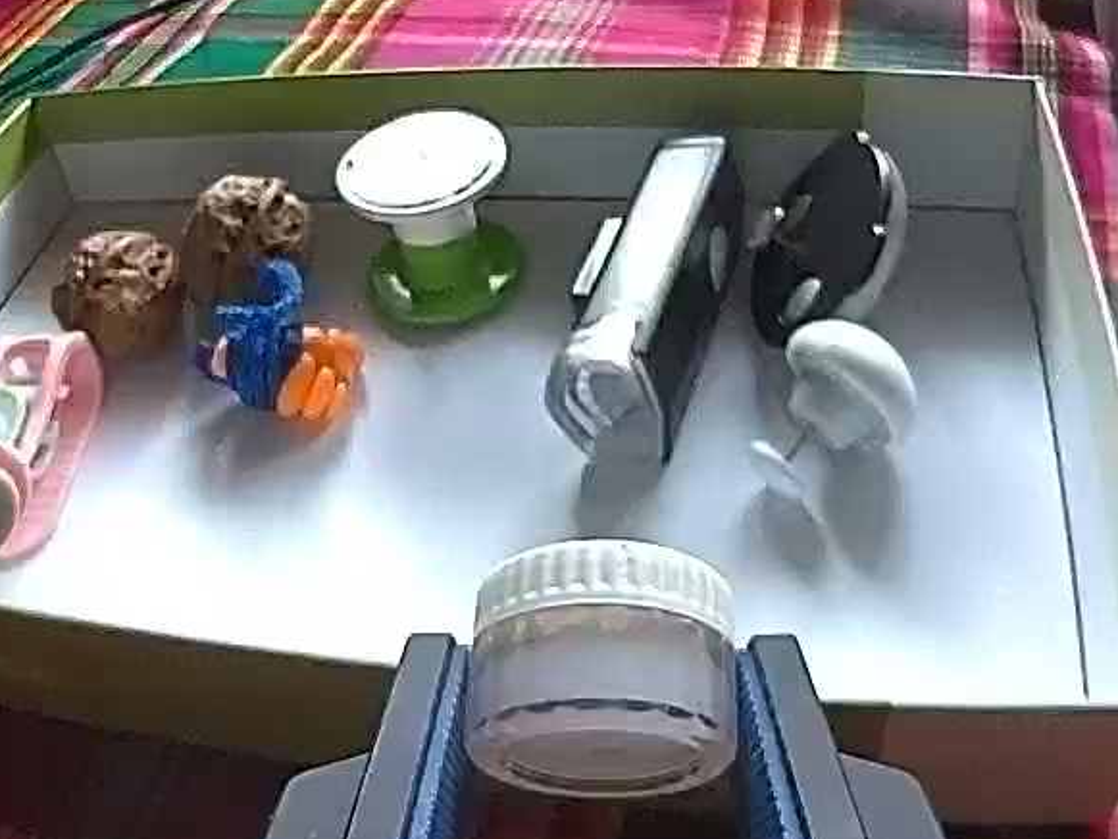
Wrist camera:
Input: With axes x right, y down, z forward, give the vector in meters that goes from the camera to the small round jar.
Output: 0.001, 0.026, 0.108
